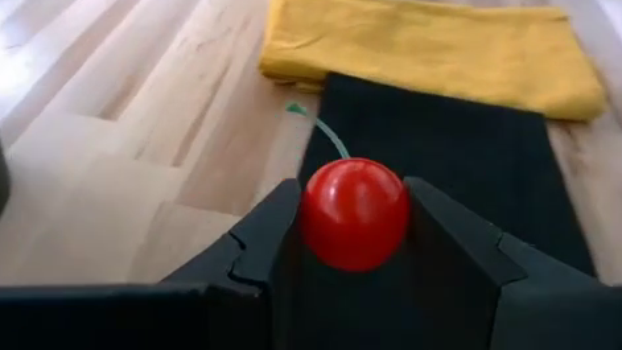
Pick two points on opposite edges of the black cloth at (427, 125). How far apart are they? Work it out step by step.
True size ≈ 14.6 cm
Opposite edges: (329, 76), (569, 197)
Apparent size = √((569 - 329)² + (197 - 76)²) = 269 px
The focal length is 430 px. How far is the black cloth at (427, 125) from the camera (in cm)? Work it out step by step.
Distance = focal length × true size / apparent size = 430 × 14.6 / 269 = 23.3 cm
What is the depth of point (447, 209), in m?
0.086
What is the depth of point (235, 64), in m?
0.290
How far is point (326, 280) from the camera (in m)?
0.185
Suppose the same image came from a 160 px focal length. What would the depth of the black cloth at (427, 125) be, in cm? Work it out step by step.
Distance = focal length × true size / apparent size = 160 × 14.6 / 269 = 8.7 cm
